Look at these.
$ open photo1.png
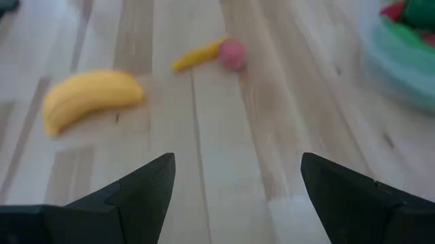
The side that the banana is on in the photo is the left.
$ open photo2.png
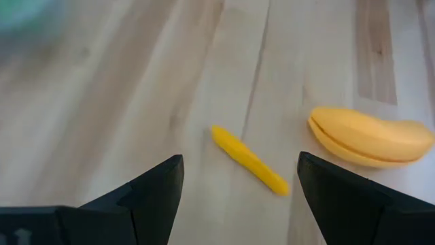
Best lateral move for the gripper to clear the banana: left.
